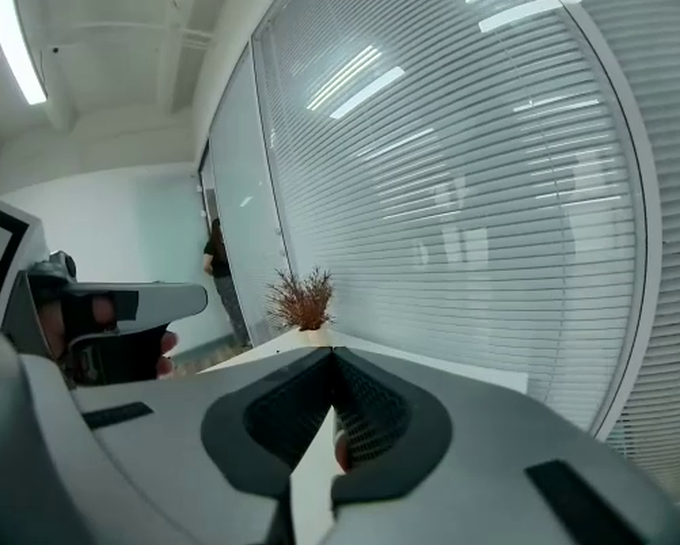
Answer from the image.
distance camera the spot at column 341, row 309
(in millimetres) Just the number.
756

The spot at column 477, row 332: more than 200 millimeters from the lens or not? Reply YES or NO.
YES

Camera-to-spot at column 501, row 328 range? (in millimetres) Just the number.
386

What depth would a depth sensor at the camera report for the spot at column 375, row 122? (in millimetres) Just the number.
443

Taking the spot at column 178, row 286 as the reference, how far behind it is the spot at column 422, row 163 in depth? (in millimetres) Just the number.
277

